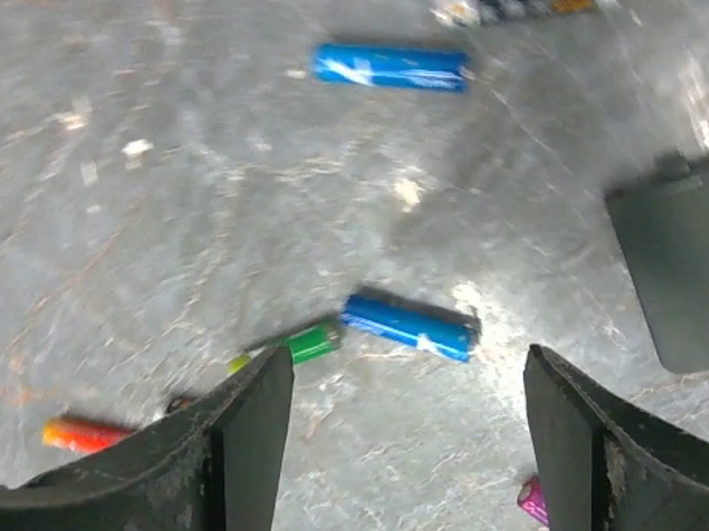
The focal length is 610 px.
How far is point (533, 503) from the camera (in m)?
0.200
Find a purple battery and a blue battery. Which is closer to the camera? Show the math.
Purple battery: at (530, 499), depth ≈ 20.0 cm
Blue battery: at (358, 65), depth ≈ 16.0 cm
Compare the depths: 16.0 < 20.0
Closer: blue battery
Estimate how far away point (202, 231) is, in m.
0.203
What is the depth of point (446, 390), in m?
0.202
